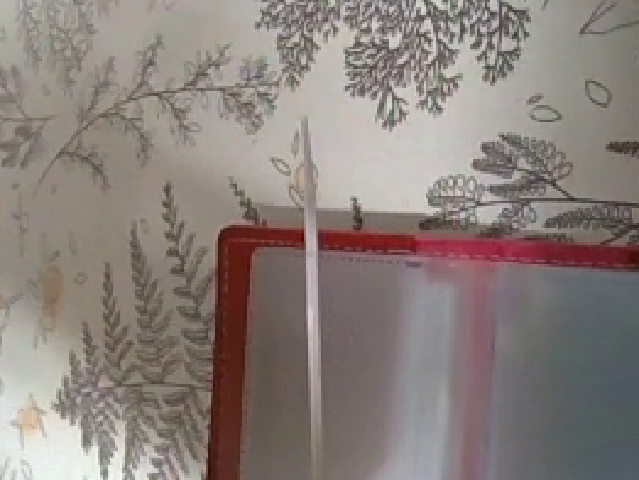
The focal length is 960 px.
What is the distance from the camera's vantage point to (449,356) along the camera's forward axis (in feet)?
0.561

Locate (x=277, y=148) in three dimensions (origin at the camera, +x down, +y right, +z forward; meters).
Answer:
(-0.020, -0.009, 0.212)

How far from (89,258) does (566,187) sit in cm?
16.5

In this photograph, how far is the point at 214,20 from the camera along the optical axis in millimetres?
234

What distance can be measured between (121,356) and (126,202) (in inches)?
1.66

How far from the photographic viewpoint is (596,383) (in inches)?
5.83

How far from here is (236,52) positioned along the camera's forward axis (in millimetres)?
226

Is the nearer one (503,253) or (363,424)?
(503,253)

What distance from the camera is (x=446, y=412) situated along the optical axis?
0.171 m

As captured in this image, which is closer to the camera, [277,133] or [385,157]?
[385,157]

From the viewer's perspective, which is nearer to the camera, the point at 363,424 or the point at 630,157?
the point at 630,157

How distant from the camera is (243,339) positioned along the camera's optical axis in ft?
0.705

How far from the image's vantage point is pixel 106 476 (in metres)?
0.265

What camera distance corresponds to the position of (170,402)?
242 mm

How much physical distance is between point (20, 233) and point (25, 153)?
0.088 ft

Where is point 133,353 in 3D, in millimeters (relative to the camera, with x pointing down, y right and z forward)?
(30, -50, 258)

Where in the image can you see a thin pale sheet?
[314, 358]

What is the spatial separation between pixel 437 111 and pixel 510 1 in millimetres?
24
